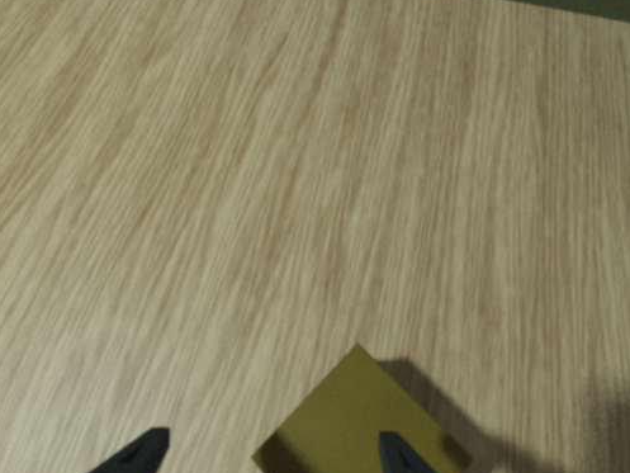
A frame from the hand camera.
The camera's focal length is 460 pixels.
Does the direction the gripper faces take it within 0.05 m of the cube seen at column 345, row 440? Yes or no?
yes
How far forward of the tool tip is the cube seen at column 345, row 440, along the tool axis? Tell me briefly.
0.041 m more.
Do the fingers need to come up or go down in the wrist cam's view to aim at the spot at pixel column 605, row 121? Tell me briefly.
Up, as the camera sees it.
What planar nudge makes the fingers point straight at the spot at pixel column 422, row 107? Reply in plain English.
Needs 0.081 m right and 0.115 m up to point at the spot at pixel column 422, row 107.
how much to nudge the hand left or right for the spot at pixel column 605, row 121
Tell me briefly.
Around 0.200 m right.
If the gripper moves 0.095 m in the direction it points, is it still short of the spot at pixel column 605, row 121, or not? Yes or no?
yes
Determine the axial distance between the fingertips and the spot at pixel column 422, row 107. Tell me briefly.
0.189 m ahead.
